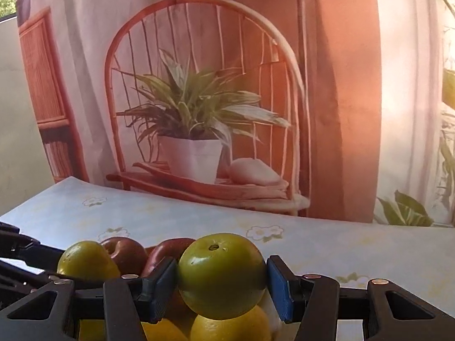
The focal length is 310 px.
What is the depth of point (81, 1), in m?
0.505
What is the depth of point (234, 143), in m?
0.508
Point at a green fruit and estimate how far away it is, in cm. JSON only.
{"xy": [220, 269], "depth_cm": 12.6}
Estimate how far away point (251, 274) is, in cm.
12.8
